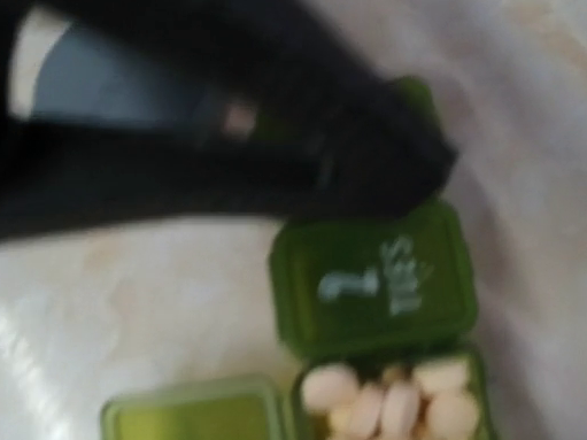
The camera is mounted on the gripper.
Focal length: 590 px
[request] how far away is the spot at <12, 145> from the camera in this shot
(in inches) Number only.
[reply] 3.0
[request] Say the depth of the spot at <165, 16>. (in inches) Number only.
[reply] 2.0
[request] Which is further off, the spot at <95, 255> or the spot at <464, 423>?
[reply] spot at <95, 255>
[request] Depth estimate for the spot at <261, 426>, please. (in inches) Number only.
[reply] 4.7
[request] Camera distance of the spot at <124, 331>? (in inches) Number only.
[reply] 5.8
